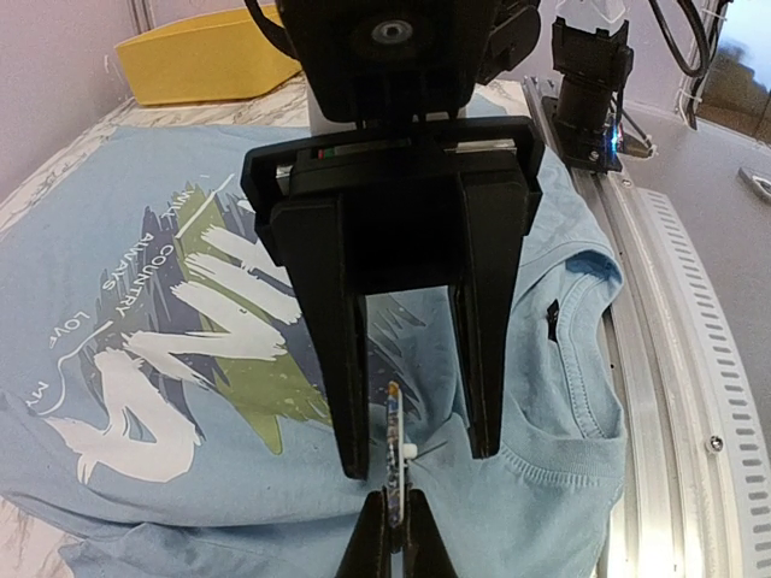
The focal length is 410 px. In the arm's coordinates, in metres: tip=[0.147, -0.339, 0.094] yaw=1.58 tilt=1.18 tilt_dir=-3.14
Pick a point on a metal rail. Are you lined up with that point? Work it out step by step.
Metal rail: at (675, 361)
Going straight down, the gripper lands at: (395, 550)
Offset right in the image ~ 0.182 m
Offset up in the image ~ 0.092 m
Image right, in the arm's axes = (cos(yaw), sin(yaw)) = (cos(1.58), sin(1.58)) = (-0.009, 1.000)
Image up, in the arm's axes = (-sin(yaw), cos(yaw)) = (-1.000, -0.009)
Move = offset right * image right + offset up * image up = 0.182 * (-0.009, 1.000) + 0.092 * (-1.000, -0.009) = (-0.094, 0.181) m
Target = tip + move = (0.147, -0.339) + (-0.094, 0.181) = (0.053, -0.158) m
Length of the move = sqrt((-0.094)**2 + 0.181**2) = 0.204 m
Lined up (within 0.02 m)? 0.204 >= 0.02, so no
